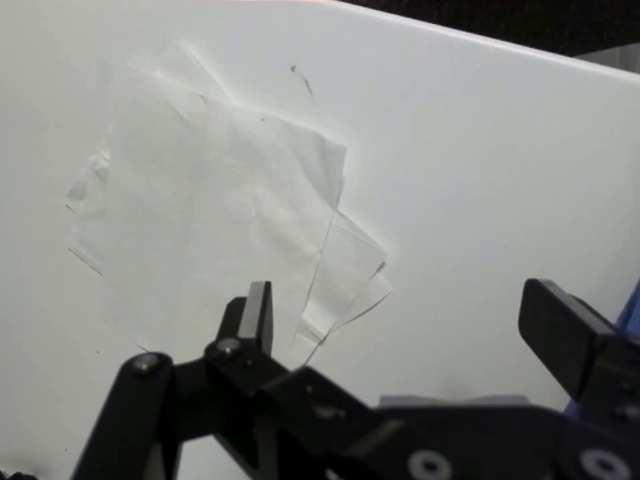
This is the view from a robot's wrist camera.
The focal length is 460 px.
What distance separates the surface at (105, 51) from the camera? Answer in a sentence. I'd estimate 29 cm.
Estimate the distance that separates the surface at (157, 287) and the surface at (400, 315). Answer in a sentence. They're about 17 cm apart.
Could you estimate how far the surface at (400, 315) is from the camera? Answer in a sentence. It's about 28 cm away.
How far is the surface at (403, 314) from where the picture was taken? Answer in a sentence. I'd say 28 cm.
